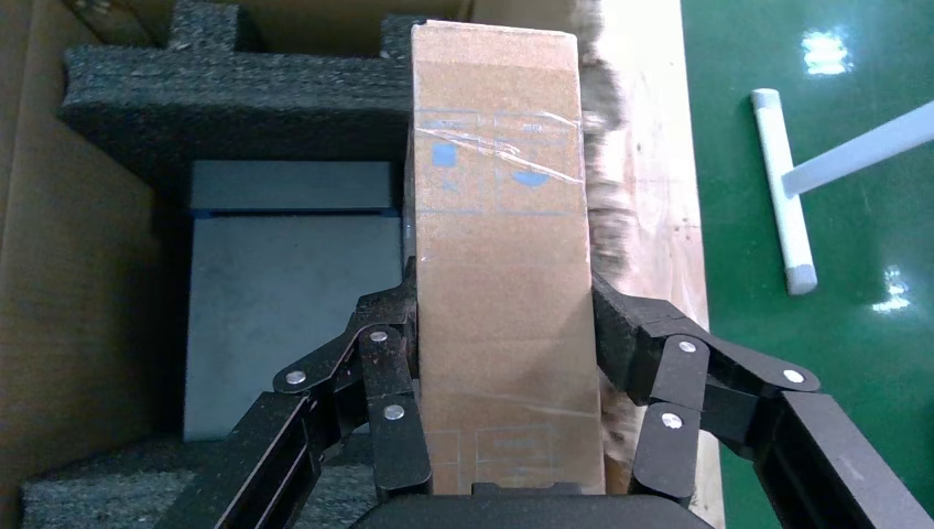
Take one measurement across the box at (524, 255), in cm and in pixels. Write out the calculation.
Real size ≈ 5.0 cm
Edges: (417, 262), (588, 252)
Size in pixels = √((588 - 417)² + (262 - 252)²) = 171 px
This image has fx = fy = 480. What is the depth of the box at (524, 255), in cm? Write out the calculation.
Depth = focal length · real size / size in pixels = 480 · 5.0 / 171 = 14.0 cm
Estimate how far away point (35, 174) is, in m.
0.284
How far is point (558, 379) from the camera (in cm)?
13.6
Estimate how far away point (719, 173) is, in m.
1.222
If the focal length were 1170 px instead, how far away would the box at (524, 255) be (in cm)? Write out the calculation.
Depth = focal length · real size / size in pixels = 1170 · 5.0 / 171 = 34.2 cm
